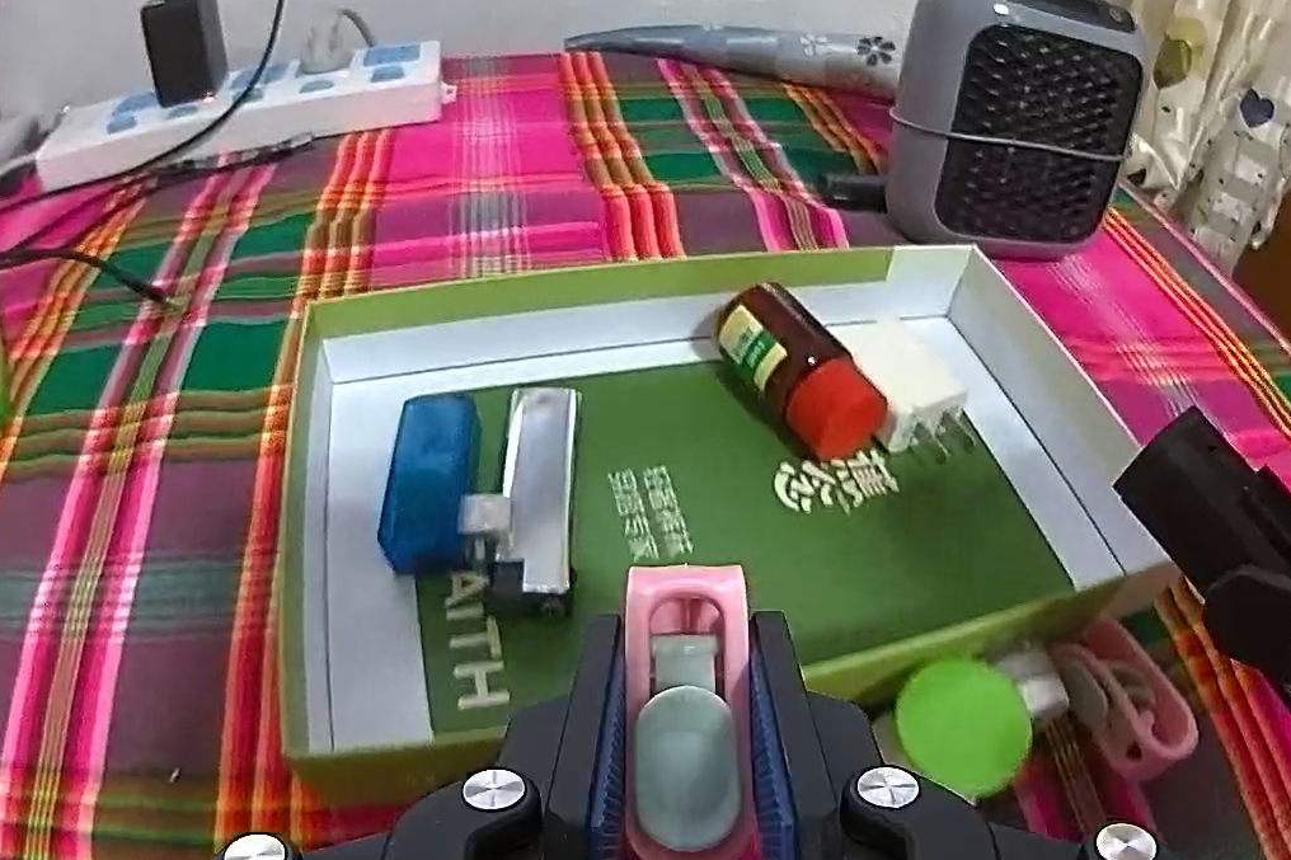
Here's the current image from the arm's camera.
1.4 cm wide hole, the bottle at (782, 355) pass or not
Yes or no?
no
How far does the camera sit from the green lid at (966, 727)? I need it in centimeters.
It's roughly 15.3 cm from the lens.
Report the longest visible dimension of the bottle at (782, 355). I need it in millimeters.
around 62 mm
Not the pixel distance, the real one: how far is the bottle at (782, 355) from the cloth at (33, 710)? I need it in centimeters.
24.5 cm
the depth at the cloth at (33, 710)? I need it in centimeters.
I'd say 15.2 cm.
